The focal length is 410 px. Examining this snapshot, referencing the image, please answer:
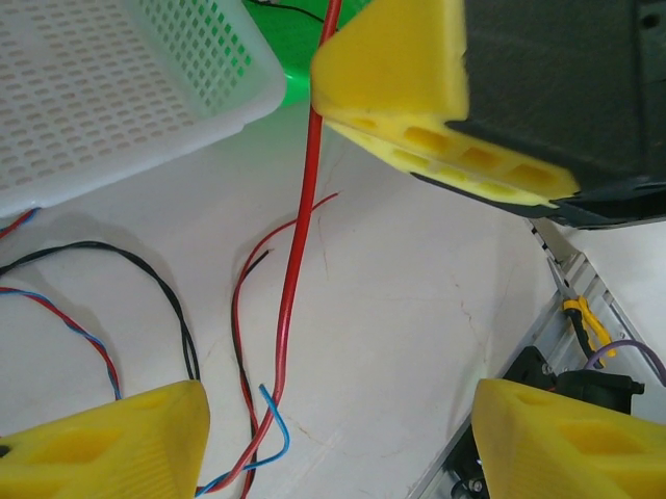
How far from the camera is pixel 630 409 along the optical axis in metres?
0.336

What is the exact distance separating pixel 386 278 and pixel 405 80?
379mm

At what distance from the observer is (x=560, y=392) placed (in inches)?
15.00

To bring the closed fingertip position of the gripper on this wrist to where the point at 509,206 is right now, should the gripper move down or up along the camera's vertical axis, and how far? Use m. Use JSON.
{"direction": "up", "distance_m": 0.046}

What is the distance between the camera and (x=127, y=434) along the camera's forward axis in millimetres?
69

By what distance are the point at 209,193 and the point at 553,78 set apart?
1.144 feet

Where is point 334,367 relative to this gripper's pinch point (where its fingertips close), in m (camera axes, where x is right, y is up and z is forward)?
(-0.001, -0.079, 0.298)

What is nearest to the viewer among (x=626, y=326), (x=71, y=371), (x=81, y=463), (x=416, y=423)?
(x=81, y=463)

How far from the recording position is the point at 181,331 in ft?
1.106

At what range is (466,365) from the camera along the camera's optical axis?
0.467m

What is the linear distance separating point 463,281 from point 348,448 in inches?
9.50

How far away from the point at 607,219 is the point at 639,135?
3.1cm

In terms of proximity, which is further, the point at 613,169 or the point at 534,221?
the point at 534,221

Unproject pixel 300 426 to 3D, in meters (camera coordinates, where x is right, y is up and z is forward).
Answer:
(-0.030, -0.158, 0.361)

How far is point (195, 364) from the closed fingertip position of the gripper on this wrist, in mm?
273

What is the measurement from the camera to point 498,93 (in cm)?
7.3

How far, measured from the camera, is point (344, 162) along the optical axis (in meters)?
0.469

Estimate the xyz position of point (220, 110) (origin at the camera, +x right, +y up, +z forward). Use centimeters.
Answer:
(-10.6, 12.9, 38.0)

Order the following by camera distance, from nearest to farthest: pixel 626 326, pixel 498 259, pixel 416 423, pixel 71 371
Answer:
1. pixel 71 371
2. pixel 416 423
3. pixel 498 259
4. pixel 626 326

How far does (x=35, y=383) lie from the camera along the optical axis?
0.936ft

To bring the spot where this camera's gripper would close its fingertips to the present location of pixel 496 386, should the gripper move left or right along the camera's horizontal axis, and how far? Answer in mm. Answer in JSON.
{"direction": "right", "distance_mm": 32}

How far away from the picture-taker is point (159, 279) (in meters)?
0.339

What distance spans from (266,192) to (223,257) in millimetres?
82

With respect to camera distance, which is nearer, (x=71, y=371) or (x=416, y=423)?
(x=71, y=371)

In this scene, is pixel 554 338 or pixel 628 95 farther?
pixel 554 338

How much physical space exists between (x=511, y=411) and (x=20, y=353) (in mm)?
333

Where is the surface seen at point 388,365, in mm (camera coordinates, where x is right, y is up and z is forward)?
(56, -120, 419)
